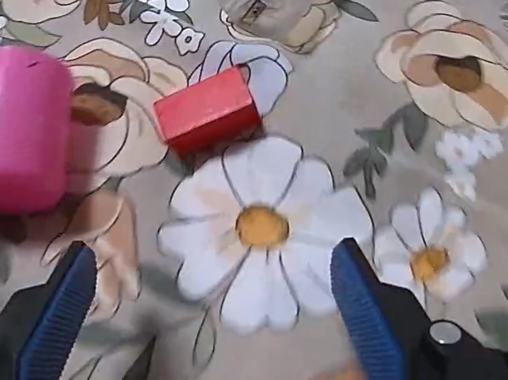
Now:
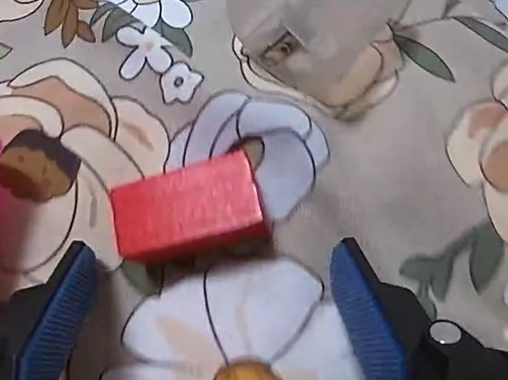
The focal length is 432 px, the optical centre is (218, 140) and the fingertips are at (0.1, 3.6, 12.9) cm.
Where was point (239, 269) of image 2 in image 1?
[243, 147]
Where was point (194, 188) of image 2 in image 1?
[209, 91]
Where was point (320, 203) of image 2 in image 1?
[292, 101]
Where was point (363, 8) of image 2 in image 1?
out of view
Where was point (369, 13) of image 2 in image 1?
out of view
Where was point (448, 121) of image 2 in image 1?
[376, 45]
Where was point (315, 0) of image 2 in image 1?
out of view
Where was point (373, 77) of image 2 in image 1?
[319, 25]
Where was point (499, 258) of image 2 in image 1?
[425, 126]
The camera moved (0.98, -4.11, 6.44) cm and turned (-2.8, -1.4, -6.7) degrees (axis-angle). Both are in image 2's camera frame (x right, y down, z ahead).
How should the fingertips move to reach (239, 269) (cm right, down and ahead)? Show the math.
In image 1: (243, 147)
Lens distortion: small
Without the rotation = (243, 147) rotated by (2.8, 1.4, 6.7) degrees = (254, 129)
Parallax in y = 129 - 269 = -140 px
Pixels from centre = 129 - 140 = -11 px
Depth = (focal length × move down - pixels from centre × move ahead) / parallax = (432 × (-4.11) - (-11) × 6.44) / (-140) = (-1775.52 - (-70.84)) / (-140) = -1704.68 / (-140) = 12.2 cm
Right of the camera ≈ 0.6 cm
Down from the camera ≈ 3.8 cm
From the fingertips = (right, down, depth) - fingertips = (0.6, 3.8, 12.2) - (0.1, 3.6, 12.9) = (0.5, 0.2, -0.7) cm
Is that point where the fingertips would close? yes
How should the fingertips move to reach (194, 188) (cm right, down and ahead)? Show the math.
In image 1: (209, 91)
Lens distortion: small
Without the rotation = (209, 91) rotated by (2.8, 1.4, 6.7) degrees = (227, 69)
Parallax in y = 69 - 188 = -119 px
Pixels from centre = 69 - 140 = -71 px
Depth = (focal length × move down - pixels from centre × move ahead) / parallax = (432 × (-4.11) - (-71) × 6.44) / (-119) = (-1775.52 - (-457.24)) / (-119) = -1318.28 / (-119) = 11.1 cm
Right of the camera = (x - centre x) × depth / focal length = (194 - 218) × 11.1 / 432 = -0.6 cm
Down from the camera = (y - centre y) × depth / focal length = (188 - 140) × 11.1 / 432 = 1.2 cm
From the fingertips = (right, down, depth) - fingertips = (-0.6, 1.2, 11.1) - (0.1, 3.6, 12.9) = (-0.7, -2.4, -1.8) cm
Is that point where the fingertips would close? no
